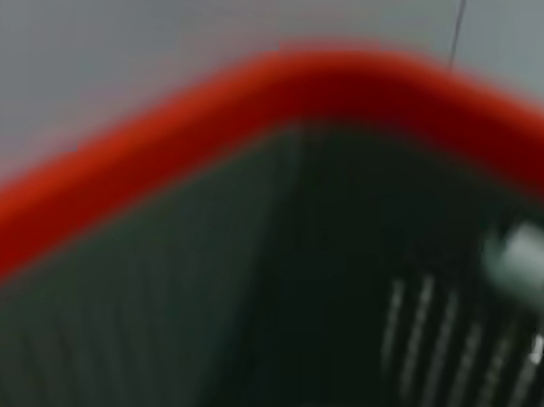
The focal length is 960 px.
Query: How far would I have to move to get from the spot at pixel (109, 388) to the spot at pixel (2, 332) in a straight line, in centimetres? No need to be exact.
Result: Just about 6 cm.
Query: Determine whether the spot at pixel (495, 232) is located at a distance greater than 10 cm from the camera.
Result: Yes.
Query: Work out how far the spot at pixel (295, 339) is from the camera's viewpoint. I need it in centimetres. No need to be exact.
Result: Approximately 36 cm.
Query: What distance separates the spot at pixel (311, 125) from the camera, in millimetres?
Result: That's 292 mm.
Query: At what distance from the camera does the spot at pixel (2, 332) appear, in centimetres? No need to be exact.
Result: 26 cm or so.
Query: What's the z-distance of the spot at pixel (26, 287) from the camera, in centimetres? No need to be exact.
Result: I'd estimate 26 cm.
